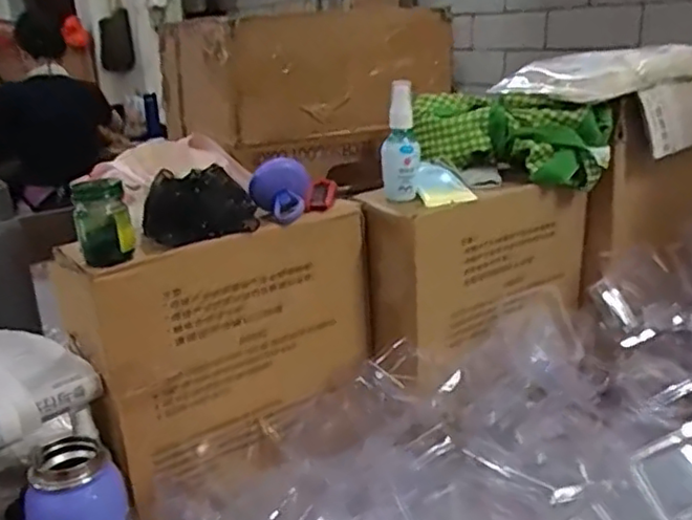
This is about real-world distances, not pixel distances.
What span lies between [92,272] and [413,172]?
0.333m

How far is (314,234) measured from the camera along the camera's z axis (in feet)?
2.223

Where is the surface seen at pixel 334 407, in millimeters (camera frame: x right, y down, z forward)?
(-11, 154, 714)

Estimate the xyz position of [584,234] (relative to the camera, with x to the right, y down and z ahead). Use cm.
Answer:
(28.9, -3.1, 83.1)

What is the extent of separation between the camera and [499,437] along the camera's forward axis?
67.1 cm

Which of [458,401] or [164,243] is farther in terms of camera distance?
[458,401]

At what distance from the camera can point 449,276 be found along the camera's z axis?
28.14 inches

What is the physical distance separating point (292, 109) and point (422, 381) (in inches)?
15.84

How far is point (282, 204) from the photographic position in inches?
26.53

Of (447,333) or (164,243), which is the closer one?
(164,243)

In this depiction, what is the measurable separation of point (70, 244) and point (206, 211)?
0.144 meters

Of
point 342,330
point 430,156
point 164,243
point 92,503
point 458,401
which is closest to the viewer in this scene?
point 92,503

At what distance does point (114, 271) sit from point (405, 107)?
0.336 meters

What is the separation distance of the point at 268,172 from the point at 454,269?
217 mm

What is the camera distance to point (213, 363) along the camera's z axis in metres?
0.650

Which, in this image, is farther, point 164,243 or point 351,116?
point 351,116

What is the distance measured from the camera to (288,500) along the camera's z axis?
0.591 m

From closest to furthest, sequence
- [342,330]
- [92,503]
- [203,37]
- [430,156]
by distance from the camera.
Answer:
[92,503] < [342,330] < [430,156] < [203,37]

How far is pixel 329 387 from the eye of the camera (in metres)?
0.740

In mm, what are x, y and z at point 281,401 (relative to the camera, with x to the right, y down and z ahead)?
(-67, 146, 709)

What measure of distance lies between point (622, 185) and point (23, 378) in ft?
2.185

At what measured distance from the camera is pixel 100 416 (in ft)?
2.053

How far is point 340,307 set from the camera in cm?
72.5
